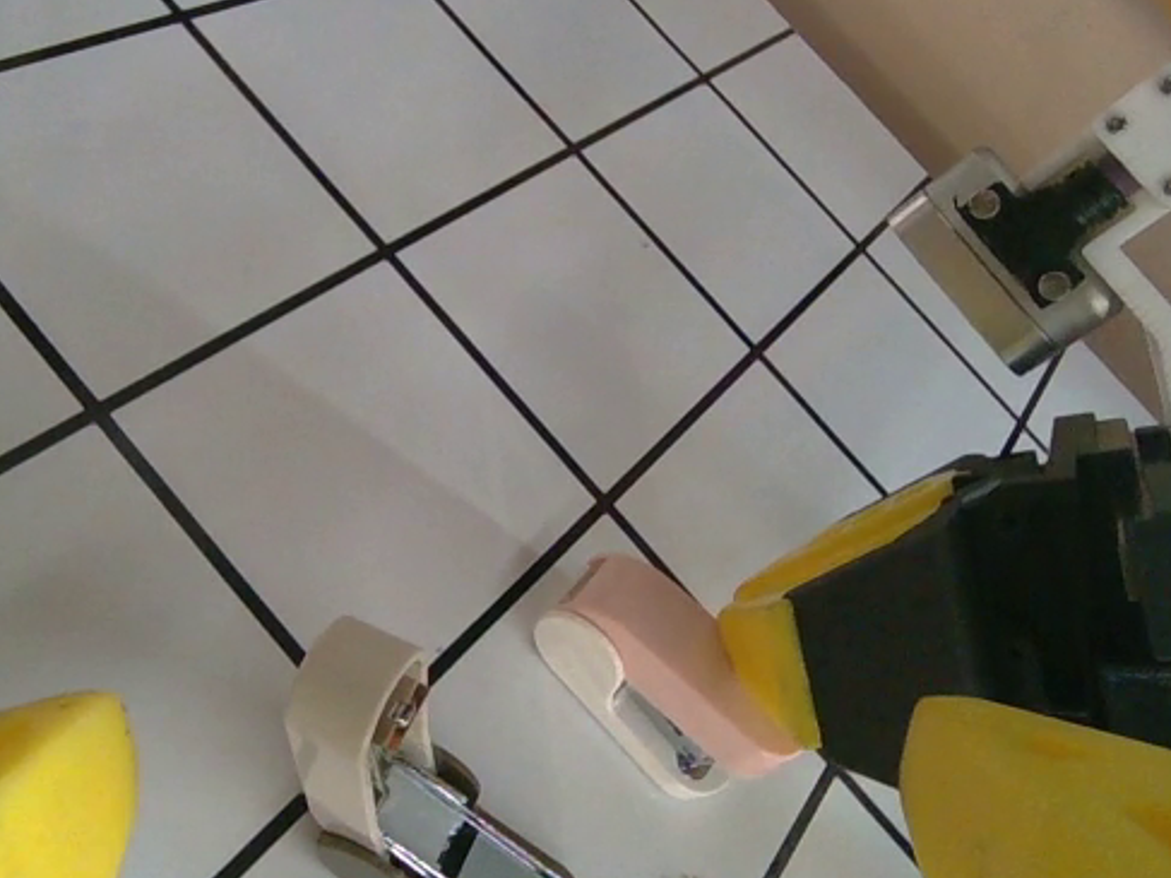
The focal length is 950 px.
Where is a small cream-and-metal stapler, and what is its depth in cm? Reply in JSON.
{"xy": [409, 840], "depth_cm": 18.9}
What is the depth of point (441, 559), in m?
0.25
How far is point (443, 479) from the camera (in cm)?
26.0
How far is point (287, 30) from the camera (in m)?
0.32
